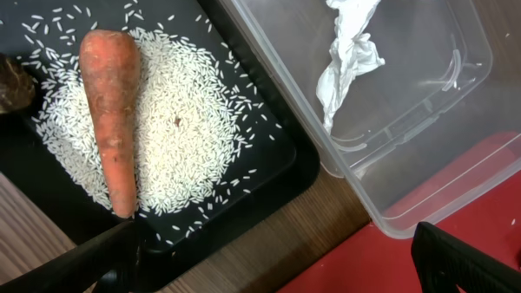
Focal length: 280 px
Horizontally in the image, is the black tray at <29, 166> on the left or the right of the carrot at <108, 53>? left
For the carrot at <108, 53> to reach the red serving tray at <504, 224>, which depth direction relative to the camera is needed: farther or closer? farther
the move from the red serving tray at <504, 224> to the black tray at <29, 166> in camera left/right, up/down, forward/back? 44.3cm to the left, 7.3cm up, 9.3cm back
On screen, must the carrot at <108, 53> move down or up to reach the red serving tray at <504, 224>? down
